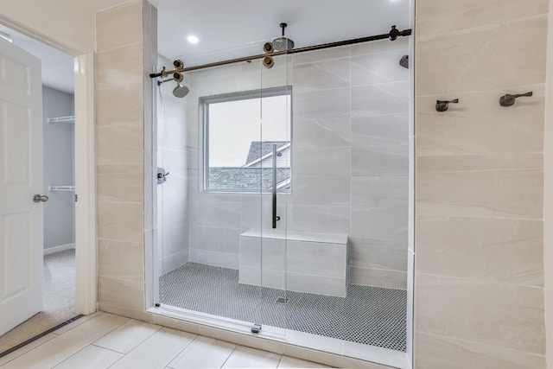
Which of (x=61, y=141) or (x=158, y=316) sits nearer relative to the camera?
(x=158, y=316)

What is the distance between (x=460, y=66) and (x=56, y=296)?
3361mm

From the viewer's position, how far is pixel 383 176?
2.43 metres

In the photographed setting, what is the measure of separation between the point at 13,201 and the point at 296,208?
222cm

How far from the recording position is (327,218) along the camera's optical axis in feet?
8.55

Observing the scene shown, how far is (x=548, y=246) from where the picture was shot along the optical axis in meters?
1.10

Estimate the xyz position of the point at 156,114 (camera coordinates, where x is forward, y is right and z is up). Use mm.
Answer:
(1989, -932, 545)

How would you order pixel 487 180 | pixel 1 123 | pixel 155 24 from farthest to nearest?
pixel 155 24, pixel 1 123, pixel 487 180

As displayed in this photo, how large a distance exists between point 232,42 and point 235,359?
2628mm

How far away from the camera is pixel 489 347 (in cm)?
118

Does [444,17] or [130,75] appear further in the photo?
[130,75]

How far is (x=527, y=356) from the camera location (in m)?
1.13

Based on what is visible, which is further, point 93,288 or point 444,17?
point 93,288

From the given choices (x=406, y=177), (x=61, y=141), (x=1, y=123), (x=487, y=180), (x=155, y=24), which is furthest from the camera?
(x=61, y=141)

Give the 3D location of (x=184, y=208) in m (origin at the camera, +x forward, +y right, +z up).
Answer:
(2.18, -0.79, -0.21)

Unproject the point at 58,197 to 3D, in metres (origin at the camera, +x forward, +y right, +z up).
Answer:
(3.77, -3.22, -0.19)

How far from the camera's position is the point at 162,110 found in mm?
2070

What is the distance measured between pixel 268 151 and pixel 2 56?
1849mm

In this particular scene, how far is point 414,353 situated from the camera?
51.4 inches

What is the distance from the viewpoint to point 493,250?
118 cm

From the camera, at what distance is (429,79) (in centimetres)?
128

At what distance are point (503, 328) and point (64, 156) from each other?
508 cm

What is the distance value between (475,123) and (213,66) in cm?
170
